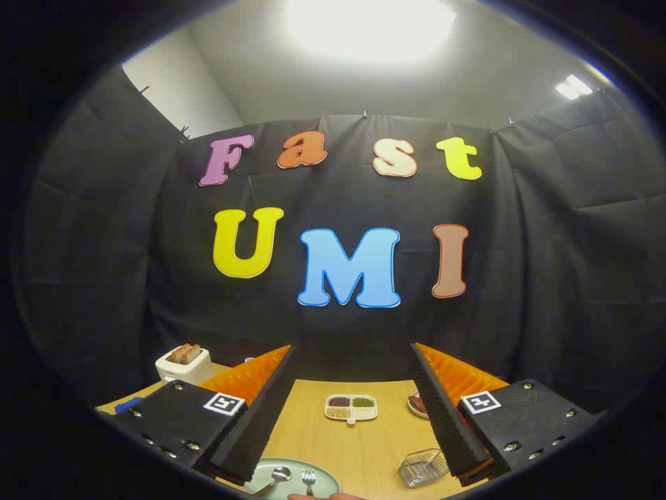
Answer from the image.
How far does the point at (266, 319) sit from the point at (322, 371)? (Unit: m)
0.31 m

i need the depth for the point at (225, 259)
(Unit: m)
0.81 m

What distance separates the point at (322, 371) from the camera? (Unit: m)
0.75 m

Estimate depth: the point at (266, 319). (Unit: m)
0.78 m

